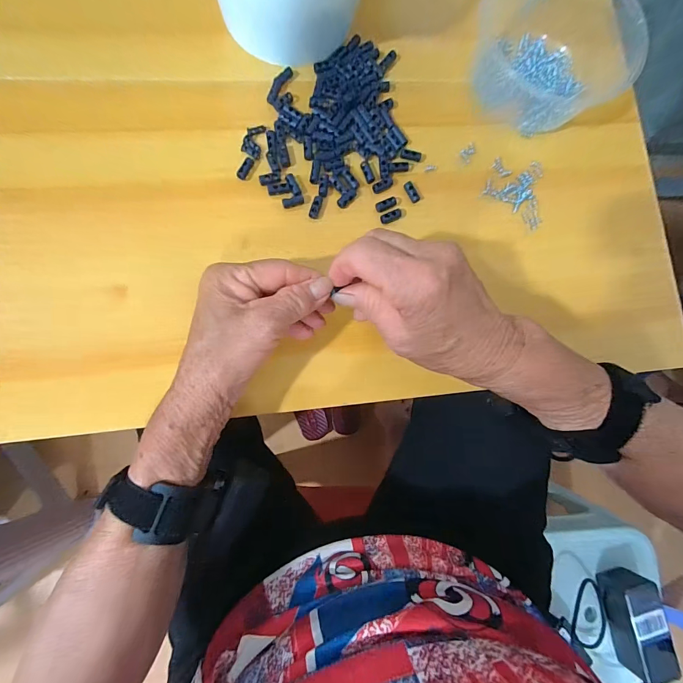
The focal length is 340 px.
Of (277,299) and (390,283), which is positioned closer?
(390,283)

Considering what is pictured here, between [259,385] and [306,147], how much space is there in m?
0.210

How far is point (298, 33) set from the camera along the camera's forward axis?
30.4cm

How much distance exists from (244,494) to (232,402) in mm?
171

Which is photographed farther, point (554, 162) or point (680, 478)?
point (554, 162)

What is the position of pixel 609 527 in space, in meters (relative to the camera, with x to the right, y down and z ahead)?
(0.421, 0.295, 0.542)

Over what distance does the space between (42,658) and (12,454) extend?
611 millimetres

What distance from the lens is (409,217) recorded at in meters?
0.313

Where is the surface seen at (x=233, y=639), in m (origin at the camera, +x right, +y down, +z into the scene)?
(-0.085, 0.236, 0.253)

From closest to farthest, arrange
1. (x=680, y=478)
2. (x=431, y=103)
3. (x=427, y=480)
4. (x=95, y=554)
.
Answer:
(x=95, y=554) < (x=680, y=478) < (x=431, y=103) < (x=427, y=480)

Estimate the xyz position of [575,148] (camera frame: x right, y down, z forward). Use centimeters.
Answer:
(22.0, -18.0, 34.4)

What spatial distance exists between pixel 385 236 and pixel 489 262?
155mm

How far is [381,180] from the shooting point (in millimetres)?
311

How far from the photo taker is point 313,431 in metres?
0.731

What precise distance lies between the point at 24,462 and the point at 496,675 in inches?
31.24

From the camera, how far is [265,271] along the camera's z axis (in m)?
0.225

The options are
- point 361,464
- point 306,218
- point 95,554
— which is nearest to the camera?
point 95,554

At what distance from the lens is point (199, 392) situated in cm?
20.0

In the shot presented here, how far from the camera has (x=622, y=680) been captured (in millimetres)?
474

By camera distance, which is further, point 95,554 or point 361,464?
point 361,464

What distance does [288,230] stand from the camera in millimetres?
297

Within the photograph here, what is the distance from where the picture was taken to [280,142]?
302mm

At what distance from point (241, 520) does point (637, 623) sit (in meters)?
0.560
